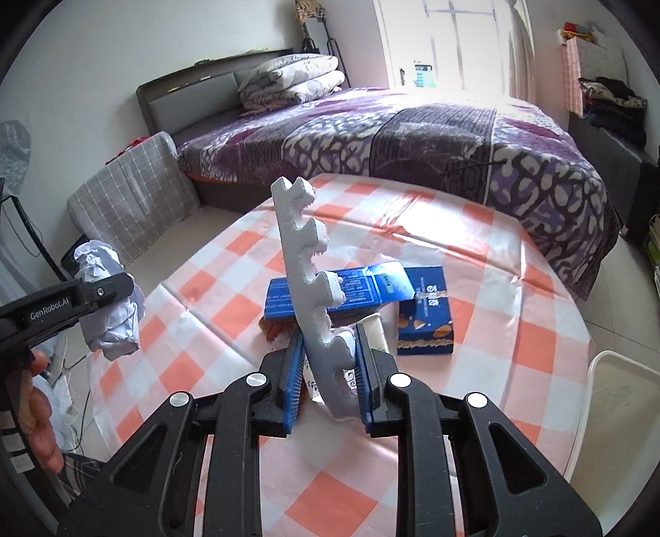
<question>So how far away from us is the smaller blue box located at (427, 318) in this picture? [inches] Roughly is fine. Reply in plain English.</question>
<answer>Along the camera's viewing axis, the smaller blue box located at (427, 318) is 9 inches out.</answer>
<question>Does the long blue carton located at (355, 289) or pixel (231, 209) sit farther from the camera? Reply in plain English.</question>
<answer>Out of the long blue carton located at (355, 289) and pixel (231, 209), the one further from the camera is pixel (231, 209).</answer>
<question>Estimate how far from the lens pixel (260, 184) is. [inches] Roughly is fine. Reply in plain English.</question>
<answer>Pixel (260, 184) lies at roughly 32 inches from the camera.</answer>
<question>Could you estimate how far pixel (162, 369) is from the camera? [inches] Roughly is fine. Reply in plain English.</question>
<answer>The z-distance from the camera to pixel (162, 369) is 10 inches.</answer>
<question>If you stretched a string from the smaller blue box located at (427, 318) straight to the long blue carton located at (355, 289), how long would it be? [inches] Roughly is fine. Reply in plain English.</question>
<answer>The Euclidean distance from the smaller blue box located at (427, 318) to the long blue carton located at (355, 289) measures 3 inches.</answer>
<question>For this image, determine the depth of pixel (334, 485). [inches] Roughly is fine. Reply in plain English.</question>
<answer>Pixel (334, 485) appears at a camera distance of 6 inches.</answer>
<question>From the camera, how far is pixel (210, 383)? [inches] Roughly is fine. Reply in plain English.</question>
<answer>The distance between the camera and pixel (210, 383) comes out to 9 inches.</answer>
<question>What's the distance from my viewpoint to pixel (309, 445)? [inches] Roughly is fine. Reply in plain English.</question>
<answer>Measured from the camera, pixel (309, 445) is 7 inches away.</answer>
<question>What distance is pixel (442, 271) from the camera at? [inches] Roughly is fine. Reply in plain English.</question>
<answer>By my estimate, pixel (442, 271) is 11 inches from the camera.</answer>
